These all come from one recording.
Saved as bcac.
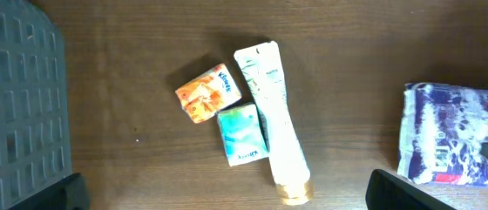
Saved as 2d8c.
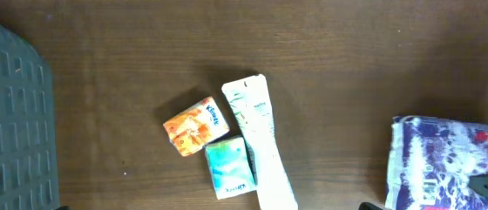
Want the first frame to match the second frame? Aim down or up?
Up
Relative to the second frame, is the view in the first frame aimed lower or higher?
Lower
